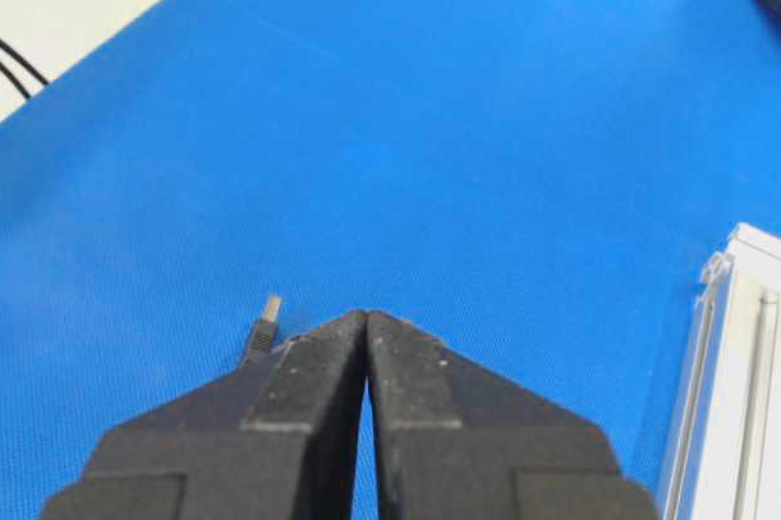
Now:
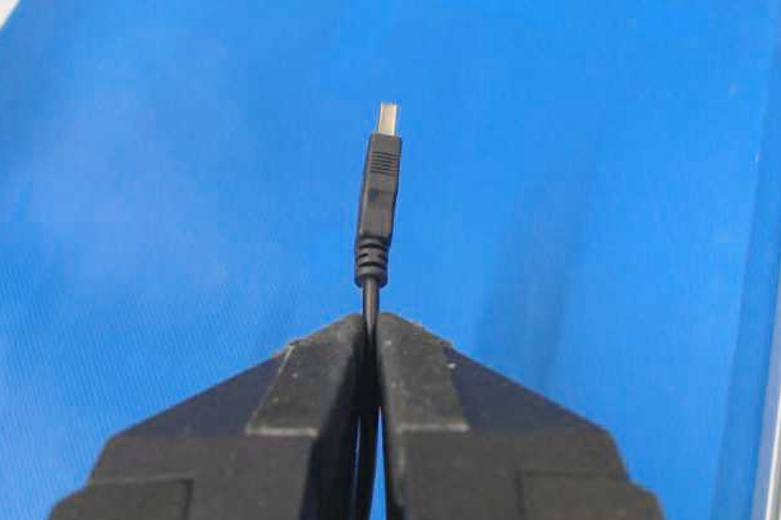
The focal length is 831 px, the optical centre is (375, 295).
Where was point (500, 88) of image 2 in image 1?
[460, 266]
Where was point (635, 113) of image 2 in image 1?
[571, 314]
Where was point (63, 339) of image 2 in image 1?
[13, 386]
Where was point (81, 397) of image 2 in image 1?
[15, 444]
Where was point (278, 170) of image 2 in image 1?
[252, 286]
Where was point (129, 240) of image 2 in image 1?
[100, 314]
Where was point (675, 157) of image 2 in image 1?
[599, 358]
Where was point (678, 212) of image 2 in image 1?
[595, 403]
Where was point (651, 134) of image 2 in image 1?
[581, 334]
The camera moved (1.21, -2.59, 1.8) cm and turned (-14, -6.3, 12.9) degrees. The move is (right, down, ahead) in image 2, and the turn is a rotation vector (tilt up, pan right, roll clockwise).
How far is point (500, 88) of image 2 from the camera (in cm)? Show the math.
Match in image 1: (460, 266)
Lens distortion: small
With the camera's turn undone = (460, 266) rotated by (14, 6.3, -12.9) degrees = (526, 25)
Disparity in y = 25 - 88 = -63 px
Pixels from centre = 25 - 295 = -270 px
Depth = (focal length × move down - pixels from centre × move ahead) / disparity = (831 × (-2.59) - (-270) × 1.8) / (-63) = (-2152.29 - (-486)) / (-63) = -1666.29 / (-63) = 26.4 cm
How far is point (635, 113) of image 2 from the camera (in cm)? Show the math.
Match in image 1: (571, 314)
Lens distortion: small
With the camera's turn undone = (571, 314) rotated by (14, 6.3, -12.9) degrees = (654, 48)
Disparity in y = 48 - 113 = -65 px
Pixels from centre = 48 - 295 = -247 px
Depth = (focal length × move down - pixels from centre × move ahead) / disparity = (831 × (-2.59) - (-247) × 1.8) / (-65) = (-2152.29 - (-444.6)) / (-65) = -1707.69 / (-65) = 26.3 cm
